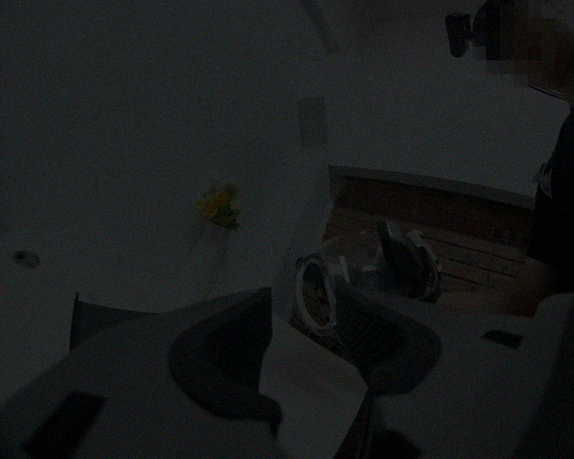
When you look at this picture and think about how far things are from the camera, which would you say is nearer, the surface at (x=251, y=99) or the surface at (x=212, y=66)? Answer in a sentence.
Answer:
Comparing how far the surface at (x=251, y=99) and the surface at (x=212, y=66) are from the camera, the nearer is the surface at (x=212, y=66).
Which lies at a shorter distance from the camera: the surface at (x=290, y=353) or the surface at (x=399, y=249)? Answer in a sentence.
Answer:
When the surface at (x=290, y=353) and the surface at (x=399, y=249) are compared by distance to the camera, the closer is the surface at (x=399, y=249).
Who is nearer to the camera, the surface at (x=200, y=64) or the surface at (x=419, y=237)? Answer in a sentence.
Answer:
From the camera's viewpoint, the closer of the surface at (x=200, y=64) and the surface at (x=419, y=237) is the surface at (x=419, y=237).
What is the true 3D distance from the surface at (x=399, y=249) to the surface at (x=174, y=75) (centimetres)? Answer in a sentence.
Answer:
The segment joining the surface at (x=399, y=249) and the surface at (x=174, y=75) has a length of 61.8 cm.
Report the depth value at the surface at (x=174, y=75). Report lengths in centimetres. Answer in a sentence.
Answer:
In camera coordinates, the surface at (x=174, y=75) has a depth of 32.5 cm.
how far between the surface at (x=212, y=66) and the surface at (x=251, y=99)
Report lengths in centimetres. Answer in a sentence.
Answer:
The vector from the surface at (x=212, y=66) to the surface at (x=251, y=99) has a length of 17.1 cm.
